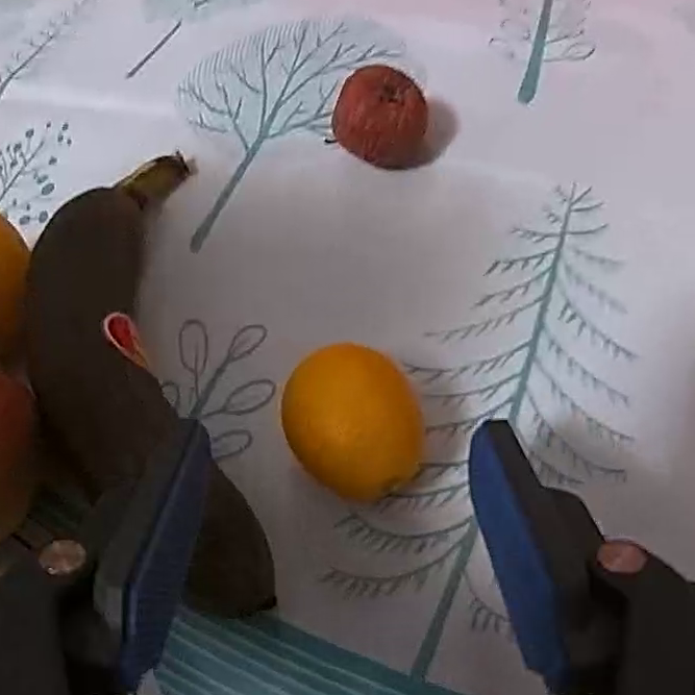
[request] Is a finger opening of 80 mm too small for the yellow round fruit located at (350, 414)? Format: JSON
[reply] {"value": false}
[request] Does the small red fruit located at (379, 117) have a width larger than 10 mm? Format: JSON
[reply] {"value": true}
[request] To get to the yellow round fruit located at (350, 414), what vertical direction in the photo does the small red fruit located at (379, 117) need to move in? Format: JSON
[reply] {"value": "down"}
